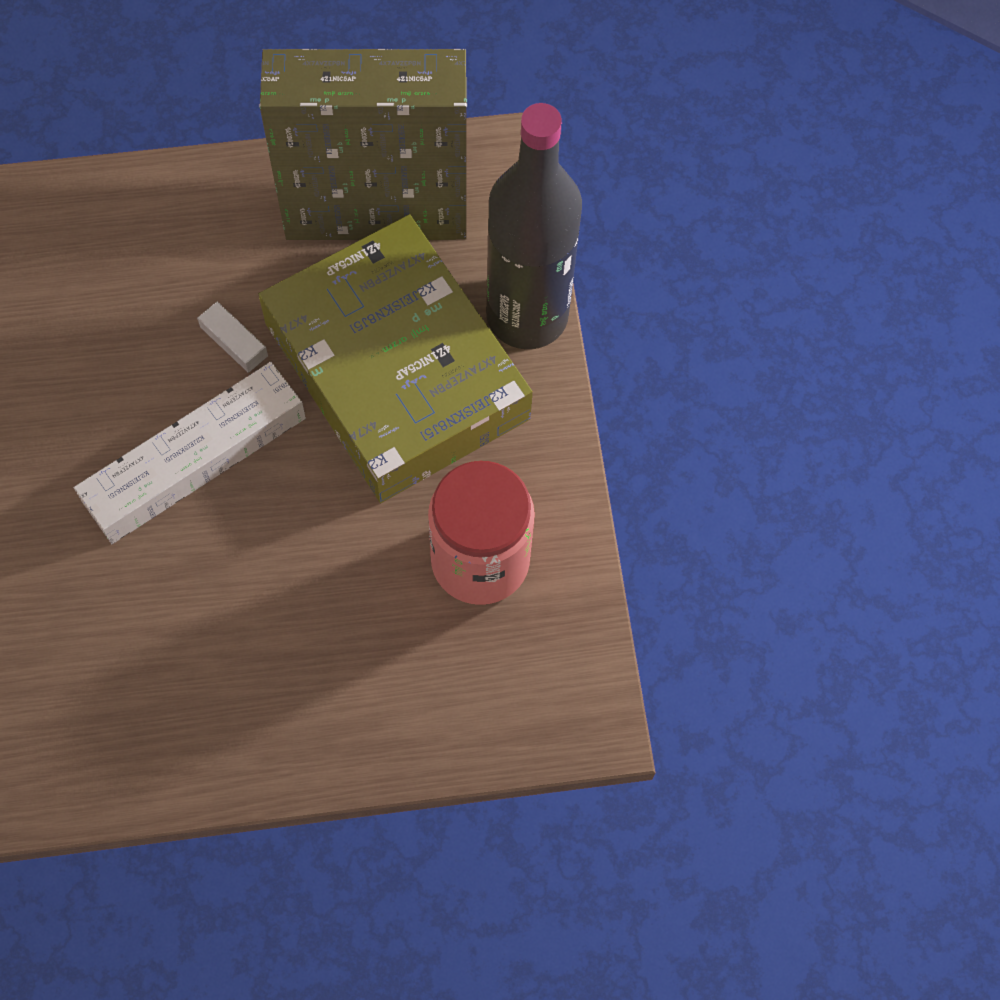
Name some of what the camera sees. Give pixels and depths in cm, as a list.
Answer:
- bottle (532, 238): 130.9 cm

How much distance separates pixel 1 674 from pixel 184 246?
42.9cm

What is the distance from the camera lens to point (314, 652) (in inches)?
54.16

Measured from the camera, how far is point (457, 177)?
4.684 ft

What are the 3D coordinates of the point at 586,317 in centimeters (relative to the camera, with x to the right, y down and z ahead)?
(13.0, -27.5, 246.0)

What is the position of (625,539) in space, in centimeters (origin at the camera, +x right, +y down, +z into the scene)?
(17.9, 5.6, 232.9)

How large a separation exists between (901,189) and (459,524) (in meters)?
1.52

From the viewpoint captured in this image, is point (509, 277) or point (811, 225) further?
point (811, 225)

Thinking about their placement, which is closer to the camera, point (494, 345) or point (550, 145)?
point (550, 145)

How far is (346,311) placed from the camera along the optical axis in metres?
1.43

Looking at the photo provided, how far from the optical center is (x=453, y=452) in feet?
4.66

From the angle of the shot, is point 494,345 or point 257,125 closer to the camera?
point 494,345

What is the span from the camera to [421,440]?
4.543ft

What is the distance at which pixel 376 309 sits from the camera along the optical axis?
143.0cm

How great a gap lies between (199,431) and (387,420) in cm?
16.4

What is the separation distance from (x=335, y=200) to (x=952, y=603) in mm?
1223

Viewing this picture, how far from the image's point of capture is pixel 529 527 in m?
1.30

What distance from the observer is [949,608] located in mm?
2300
